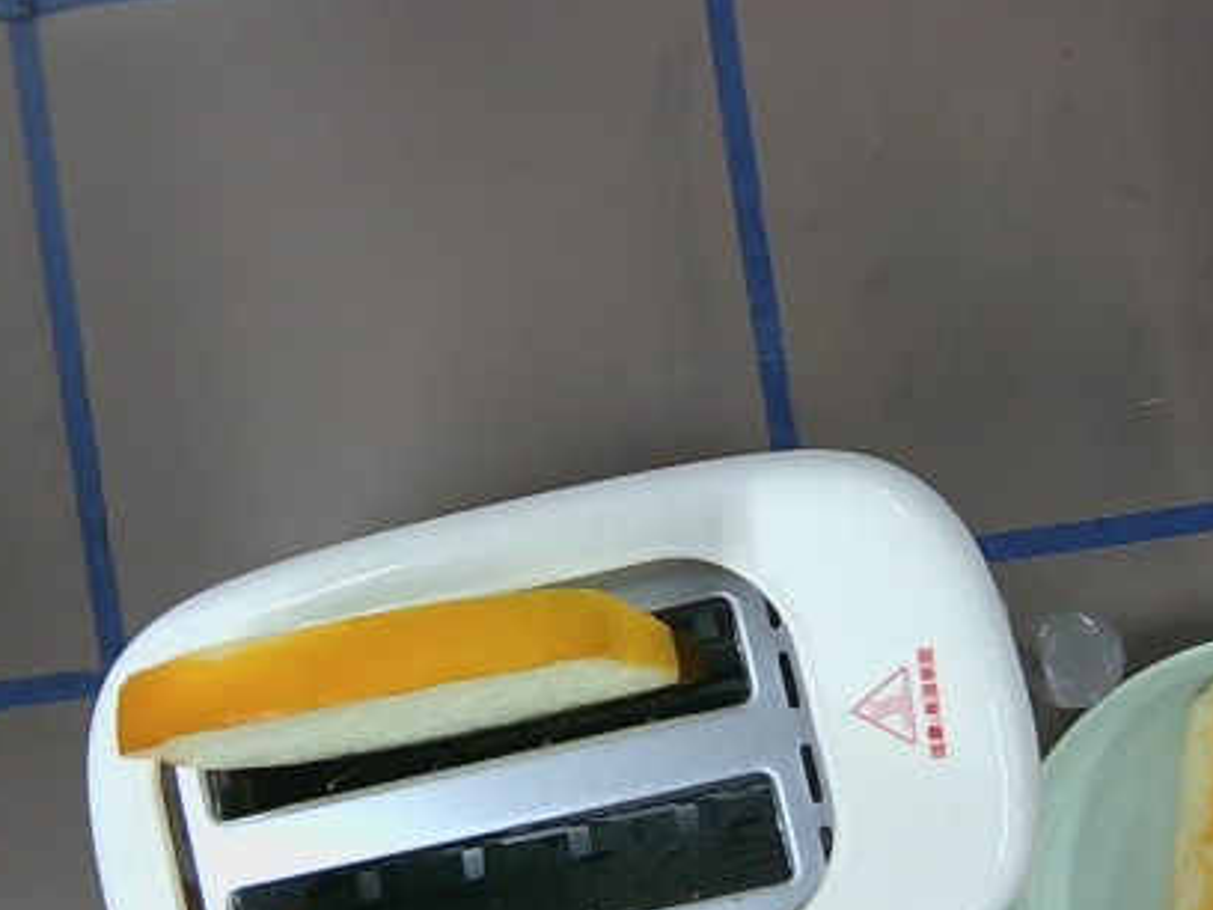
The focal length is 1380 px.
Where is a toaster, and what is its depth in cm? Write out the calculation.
Location: (762, 837)
Opposite edges: (103, 882), (1022, 672)
Span in the image = √((1022 − 103)² + (882 − 672)²) = 943 px
Physical span ≈ 21.7 cm
Depth = focal length × physical span / span in the image = 1380 × 21.7 / 943 = 31.8 cm
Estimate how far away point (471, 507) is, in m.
0.481
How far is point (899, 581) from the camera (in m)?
0.313
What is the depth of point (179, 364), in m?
0.483
